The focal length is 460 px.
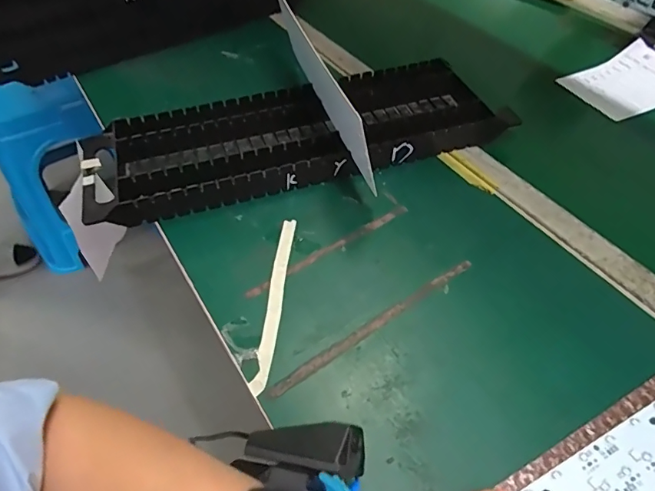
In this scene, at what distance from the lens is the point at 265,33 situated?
70.4cm

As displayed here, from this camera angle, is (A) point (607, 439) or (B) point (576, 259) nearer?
(A) point (607, 439)

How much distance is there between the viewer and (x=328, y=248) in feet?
1.397

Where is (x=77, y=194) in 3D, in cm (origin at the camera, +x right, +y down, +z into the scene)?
(-25.0, -5.1, 46.3)

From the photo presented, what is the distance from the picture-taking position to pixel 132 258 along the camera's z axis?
1.253 metres

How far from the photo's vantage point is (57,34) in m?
0.605

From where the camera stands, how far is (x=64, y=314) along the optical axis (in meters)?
1.291

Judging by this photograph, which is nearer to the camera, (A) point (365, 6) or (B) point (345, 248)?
(B) point (345, 248)

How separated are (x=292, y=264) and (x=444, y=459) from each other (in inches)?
7.82

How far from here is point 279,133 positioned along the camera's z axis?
1.732 ft

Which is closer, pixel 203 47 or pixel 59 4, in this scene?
pixel 59 4

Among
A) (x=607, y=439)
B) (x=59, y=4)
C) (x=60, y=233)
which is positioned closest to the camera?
(x=607, y=439)

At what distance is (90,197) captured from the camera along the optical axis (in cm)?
44.5

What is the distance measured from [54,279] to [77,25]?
94.7 cm

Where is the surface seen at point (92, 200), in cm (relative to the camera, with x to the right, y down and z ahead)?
(-22.4, -4.3, 44.1)

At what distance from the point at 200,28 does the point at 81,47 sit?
0.178 m

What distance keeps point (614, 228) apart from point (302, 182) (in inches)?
29.14

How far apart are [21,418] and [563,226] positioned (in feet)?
1.448

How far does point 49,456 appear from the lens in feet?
0.913

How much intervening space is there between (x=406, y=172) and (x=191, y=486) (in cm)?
35.4

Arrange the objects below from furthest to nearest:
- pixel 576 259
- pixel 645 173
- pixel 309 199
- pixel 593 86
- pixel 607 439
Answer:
pixel 645 173 → pixel 593 86 → pixel 309 199 → pixel 576 259 → pixel 607 439

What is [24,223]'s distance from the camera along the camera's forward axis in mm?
1303

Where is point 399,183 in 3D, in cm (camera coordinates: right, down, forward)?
(7.5, -6.5, 48.3)
